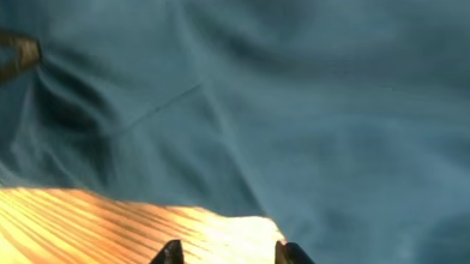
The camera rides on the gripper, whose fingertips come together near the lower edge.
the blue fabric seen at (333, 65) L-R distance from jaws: Right: 4.0 cm.
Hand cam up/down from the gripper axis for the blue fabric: Up.
